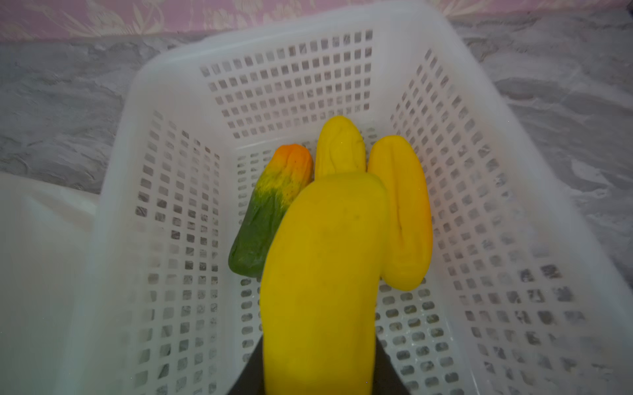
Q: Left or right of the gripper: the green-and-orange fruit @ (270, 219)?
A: left
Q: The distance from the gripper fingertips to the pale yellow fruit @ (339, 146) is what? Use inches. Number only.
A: 5.6
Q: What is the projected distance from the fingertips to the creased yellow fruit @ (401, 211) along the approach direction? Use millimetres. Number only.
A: 86
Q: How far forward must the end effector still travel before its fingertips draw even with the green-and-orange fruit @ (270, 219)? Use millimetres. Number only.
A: 100
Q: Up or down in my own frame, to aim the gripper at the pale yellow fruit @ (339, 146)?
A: up
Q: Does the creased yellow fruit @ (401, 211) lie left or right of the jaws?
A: right
